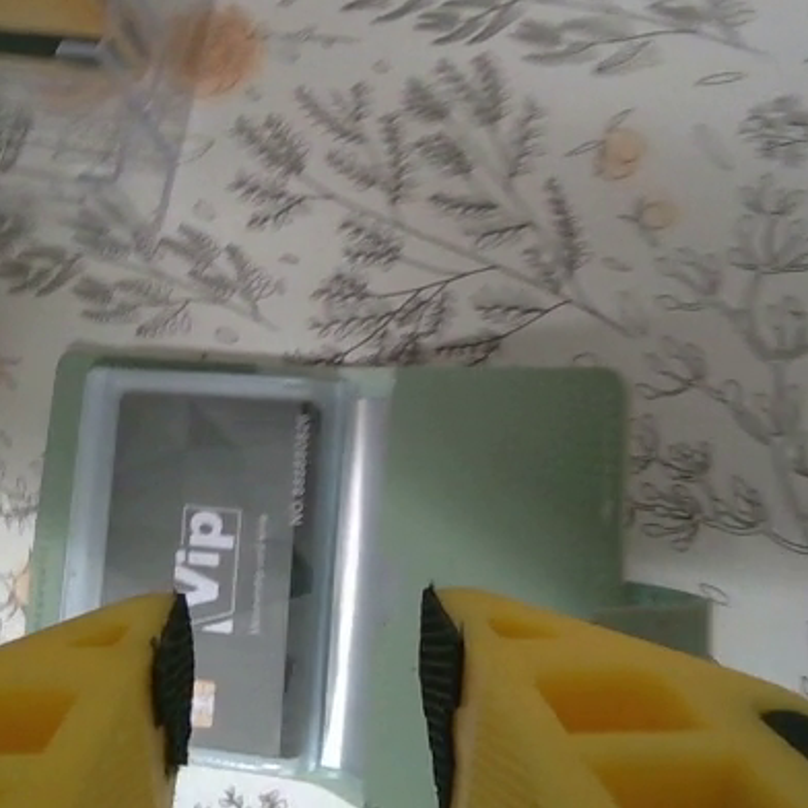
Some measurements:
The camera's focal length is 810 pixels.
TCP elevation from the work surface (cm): 11.7
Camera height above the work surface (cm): 21.3
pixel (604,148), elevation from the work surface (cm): 0.0
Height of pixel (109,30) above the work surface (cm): 4.6
